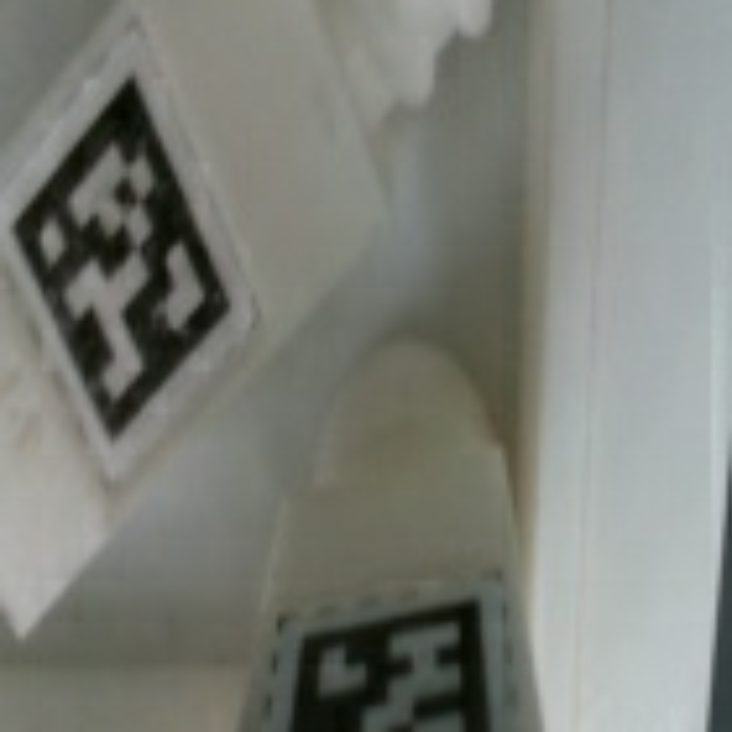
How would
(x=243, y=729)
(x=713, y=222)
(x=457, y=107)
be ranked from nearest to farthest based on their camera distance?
(x=243, y=729), (x=713, y=222), (x=457, y=107)

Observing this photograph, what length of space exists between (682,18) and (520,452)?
1.90 inches

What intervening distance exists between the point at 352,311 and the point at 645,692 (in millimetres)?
62

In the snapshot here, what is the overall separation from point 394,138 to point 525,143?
22 mm

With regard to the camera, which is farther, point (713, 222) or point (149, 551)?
point (149, 551)

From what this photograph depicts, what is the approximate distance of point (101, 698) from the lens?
0.157 metres

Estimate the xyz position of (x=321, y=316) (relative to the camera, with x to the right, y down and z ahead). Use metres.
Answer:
(-0.008, -0.005, 0.149)

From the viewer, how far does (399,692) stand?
0.300 ft

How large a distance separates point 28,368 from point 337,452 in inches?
1.84

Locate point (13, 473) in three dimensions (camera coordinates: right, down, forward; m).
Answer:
(-0.051, 0.009, 0.124)

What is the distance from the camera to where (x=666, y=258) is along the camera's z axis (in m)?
0.116

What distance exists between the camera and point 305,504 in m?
0.119

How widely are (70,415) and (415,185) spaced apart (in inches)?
2.34

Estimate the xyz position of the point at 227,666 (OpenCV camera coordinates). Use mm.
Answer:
(-27, 33, 161)

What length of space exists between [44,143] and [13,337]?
17 mm

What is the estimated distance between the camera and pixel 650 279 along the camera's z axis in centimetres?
11.7

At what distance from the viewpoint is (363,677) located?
3.71 inches

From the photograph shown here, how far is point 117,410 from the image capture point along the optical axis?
0.122m

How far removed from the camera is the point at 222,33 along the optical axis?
112 millimetres

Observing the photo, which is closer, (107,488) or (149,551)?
(107,488)

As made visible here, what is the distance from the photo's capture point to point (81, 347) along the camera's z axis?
121 mm

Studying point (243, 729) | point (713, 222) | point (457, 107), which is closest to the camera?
point (243, 729)
